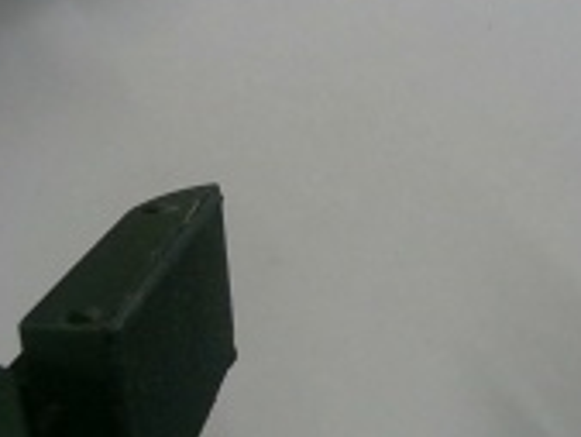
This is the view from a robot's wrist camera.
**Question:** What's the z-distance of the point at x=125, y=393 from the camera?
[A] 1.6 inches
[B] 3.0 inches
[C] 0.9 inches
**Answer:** B

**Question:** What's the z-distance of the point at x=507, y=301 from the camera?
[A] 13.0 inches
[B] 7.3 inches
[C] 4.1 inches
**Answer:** B

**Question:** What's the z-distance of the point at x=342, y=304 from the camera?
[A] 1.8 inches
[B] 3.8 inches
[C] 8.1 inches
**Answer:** C

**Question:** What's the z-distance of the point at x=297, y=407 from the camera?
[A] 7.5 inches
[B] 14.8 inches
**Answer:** A

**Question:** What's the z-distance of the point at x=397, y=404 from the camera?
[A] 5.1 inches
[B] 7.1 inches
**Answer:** B

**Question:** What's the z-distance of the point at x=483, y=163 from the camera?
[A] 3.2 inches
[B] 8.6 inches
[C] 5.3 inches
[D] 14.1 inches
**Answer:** B

